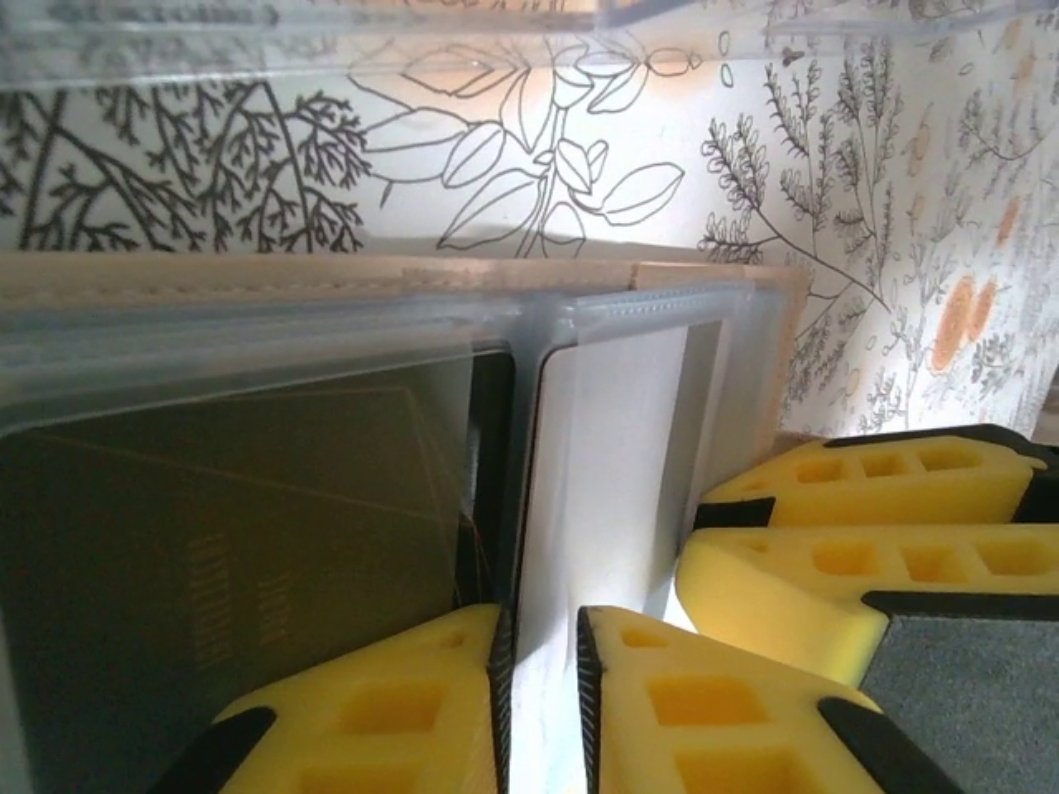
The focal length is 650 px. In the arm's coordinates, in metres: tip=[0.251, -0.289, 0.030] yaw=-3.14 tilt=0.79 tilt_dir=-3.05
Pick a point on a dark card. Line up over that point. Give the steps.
Dark card: pixel (217, 564)
Going straight down, the gripper lands at: (518, 613)
Error right in the picture ~ -0.038 m
Error up in the picture ~ 0.026 m
Picture right, in the arm's axes = (cos(yaw), sin(yaw)) = (cos(-3.14), sin(-3.14)) = (-1.000, -0.002)
Picture up, in the arm's axes = (-sin(yaw), cos(yaw)) = (0.002, -1.000)
Move = error right * picture right + error up * picture up = -0.038 * (-1.000, -0.002) + 0.026 * (0.002, -1.000) = (0.038, -0.026) m
Target = tip + move = (0.251, -0.289) + (0.038, -0.026) = (0.289, -0.315) m
Length of the move = sqrt(0.038**2 + (-0.026)**2) = 0.046 m
Already lined up (within 0.02 m)? 0.046 >= 0.02, so no
